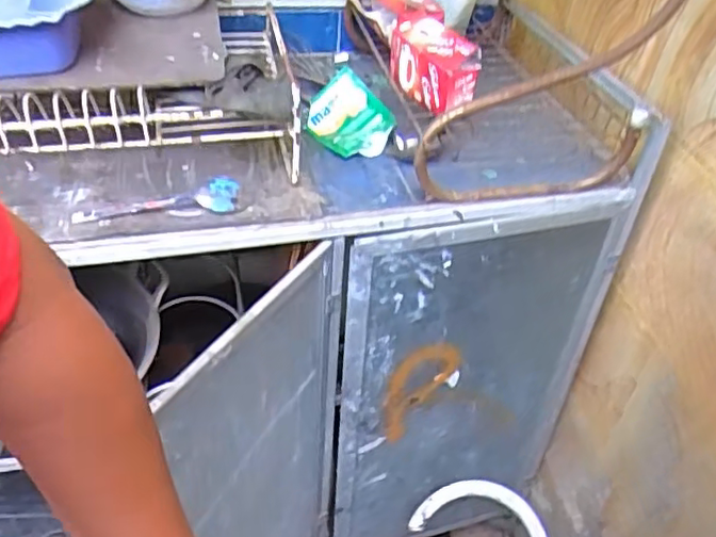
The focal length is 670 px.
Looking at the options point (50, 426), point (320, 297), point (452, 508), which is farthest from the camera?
point (452, 508)

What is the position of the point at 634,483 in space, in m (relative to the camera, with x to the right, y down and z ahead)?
(0.342, 0.266, 0.830)

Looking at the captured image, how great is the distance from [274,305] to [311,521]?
1.649 feet

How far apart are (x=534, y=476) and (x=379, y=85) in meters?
0.654

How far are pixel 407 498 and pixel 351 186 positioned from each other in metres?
0.525

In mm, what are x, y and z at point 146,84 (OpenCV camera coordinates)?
(-200, -174, 635)

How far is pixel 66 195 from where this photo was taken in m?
0.667

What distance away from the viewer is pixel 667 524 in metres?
0.765

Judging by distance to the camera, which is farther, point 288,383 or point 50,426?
point 288,383

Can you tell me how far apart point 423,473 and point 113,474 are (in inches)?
27.49

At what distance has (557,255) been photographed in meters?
0.755

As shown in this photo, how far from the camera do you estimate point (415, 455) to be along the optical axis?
3.070ft

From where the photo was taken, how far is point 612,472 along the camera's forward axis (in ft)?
2.890

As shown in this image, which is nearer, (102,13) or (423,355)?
(102,13)

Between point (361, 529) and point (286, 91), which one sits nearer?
point (286, 91)

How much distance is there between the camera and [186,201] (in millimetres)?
663

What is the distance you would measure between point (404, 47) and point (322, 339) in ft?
1.090

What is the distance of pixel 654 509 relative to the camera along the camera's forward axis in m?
0.787

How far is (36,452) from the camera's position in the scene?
1.086ft

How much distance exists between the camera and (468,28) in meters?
0.930

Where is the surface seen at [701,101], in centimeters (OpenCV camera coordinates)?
(34.5, -16.8, 67.2)

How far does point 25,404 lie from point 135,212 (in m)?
0.371

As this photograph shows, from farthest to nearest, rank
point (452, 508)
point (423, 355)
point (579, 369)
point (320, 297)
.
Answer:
point (452, 508) → point (579, 369) → point (423, 355) → point (320, 297)
